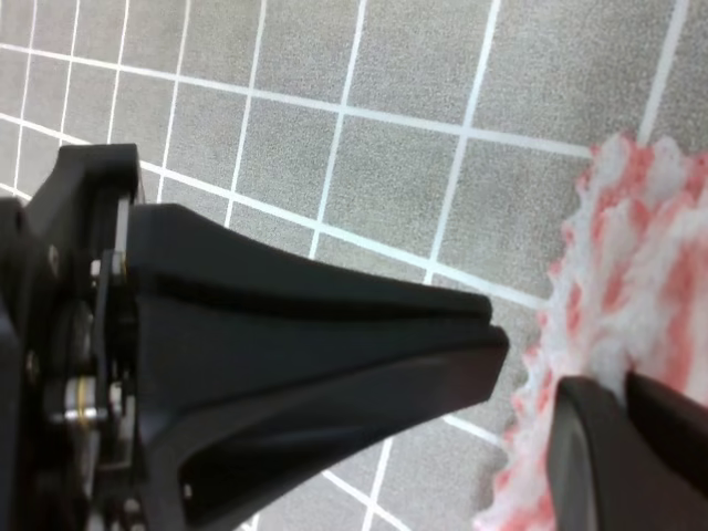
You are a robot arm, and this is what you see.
How far would I have to move to get from point (210,363) to point (673,272) in a straight line?
1. 34 millimeters 2. 97 millimeters 3. 57 millimeters
2
Point (658,176) — depth?
1. 69 millimeters 2. 148 millimeters
2
Tell me which of point (239,92) and point (356,153) is more distant from the lens.
1. point (239,92) 2. point (356,153)
1
Length of the straight line joining point (322,235) and point (658,176)?
1. 105 millimeters 2. 55 millimeters
1
How far does the camera sit from point (322,235)?
1. 154 millimeters 2. 220 millimeters
2
